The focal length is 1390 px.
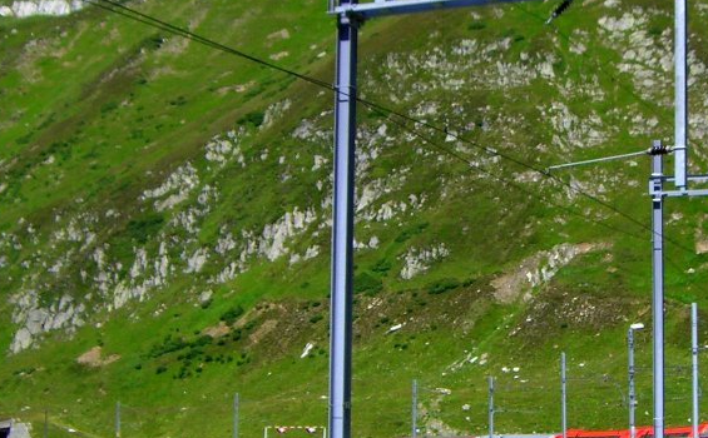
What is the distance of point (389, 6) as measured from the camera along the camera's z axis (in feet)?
77.0

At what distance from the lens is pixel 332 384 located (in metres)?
22.8

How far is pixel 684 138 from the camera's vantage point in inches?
951

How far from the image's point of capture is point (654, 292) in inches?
1493

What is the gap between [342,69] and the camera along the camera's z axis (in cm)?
2325

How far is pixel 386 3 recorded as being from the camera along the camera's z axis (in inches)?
926

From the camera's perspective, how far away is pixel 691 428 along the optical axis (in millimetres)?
73496

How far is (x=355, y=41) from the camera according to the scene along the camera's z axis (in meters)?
24.1

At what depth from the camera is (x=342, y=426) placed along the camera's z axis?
74.1ft
